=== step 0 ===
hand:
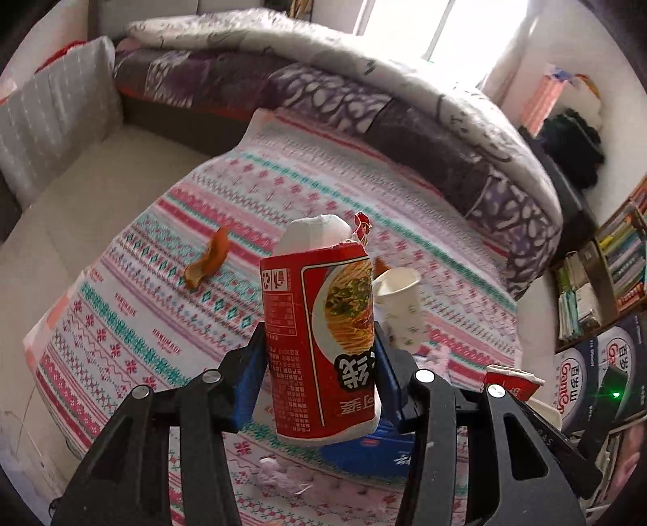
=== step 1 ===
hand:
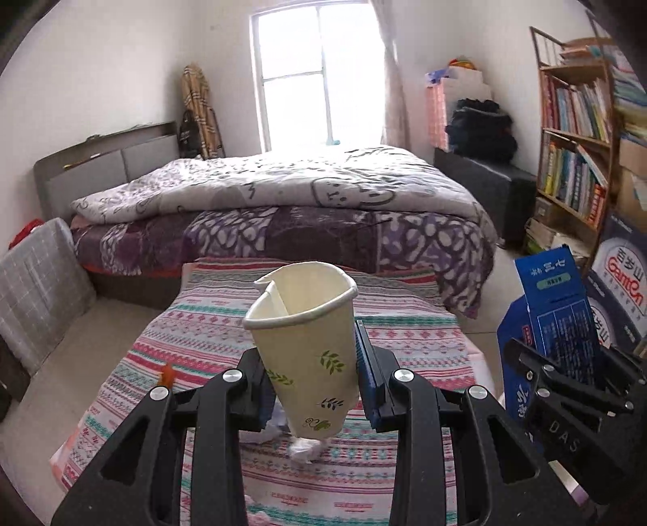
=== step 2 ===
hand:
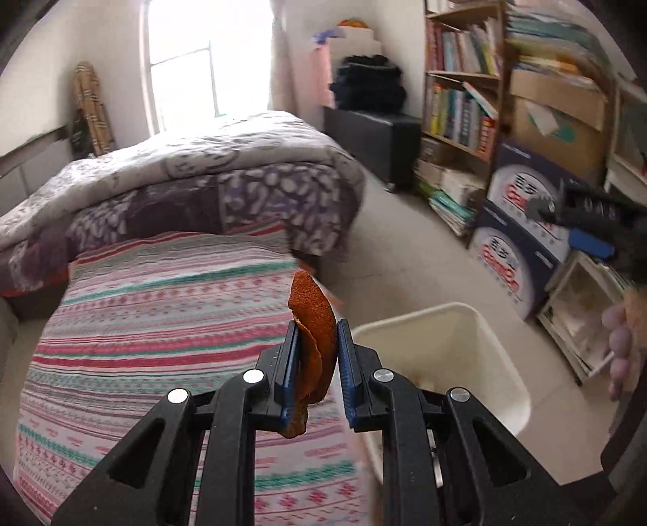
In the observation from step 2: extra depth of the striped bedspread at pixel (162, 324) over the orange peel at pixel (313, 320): 8.2 inches.
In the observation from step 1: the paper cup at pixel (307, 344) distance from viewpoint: 3.0 inches.
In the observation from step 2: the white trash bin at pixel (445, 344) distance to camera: 14.6 inches.
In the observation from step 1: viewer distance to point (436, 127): 70.5 inches.
